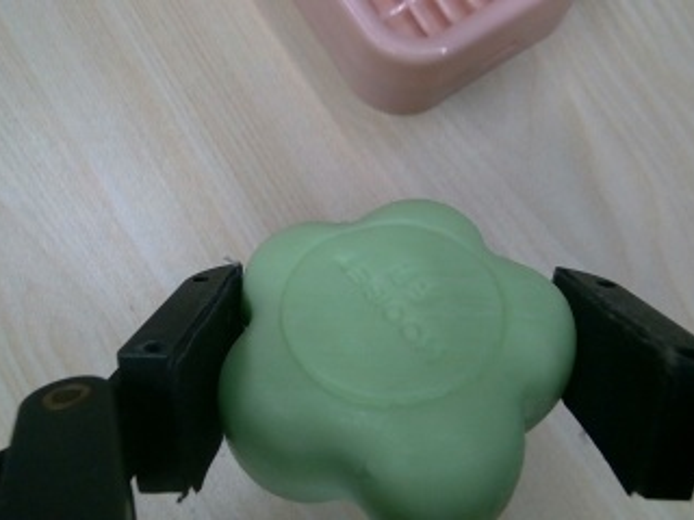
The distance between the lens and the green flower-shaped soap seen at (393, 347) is seven centimetres.
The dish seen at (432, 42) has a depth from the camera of thirteen centimetres.
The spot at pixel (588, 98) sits sixteen centimetres from the camera.
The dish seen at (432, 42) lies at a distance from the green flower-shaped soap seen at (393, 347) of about ten centimetres.
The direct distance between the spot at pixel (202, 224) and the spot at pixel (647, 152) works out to sixteen centimetres.
